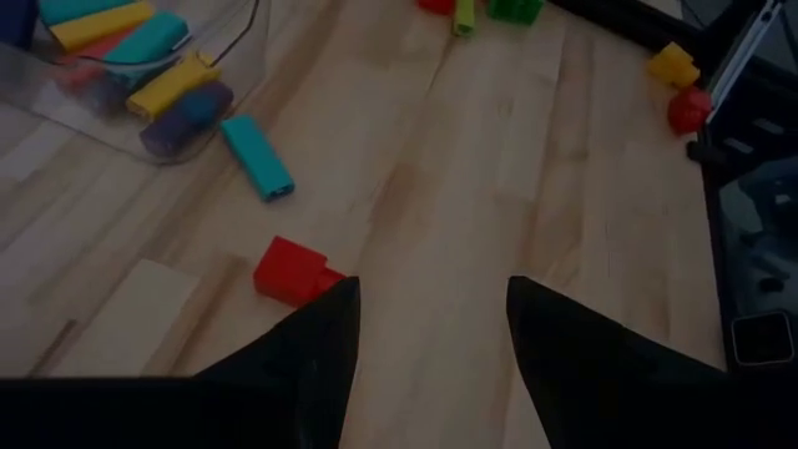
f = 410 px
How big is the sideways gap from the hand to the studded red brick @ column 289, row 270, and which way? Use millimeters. Left by 83 mm.
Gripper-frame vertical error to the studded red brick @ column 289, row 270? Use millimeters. Down by 59 mm.
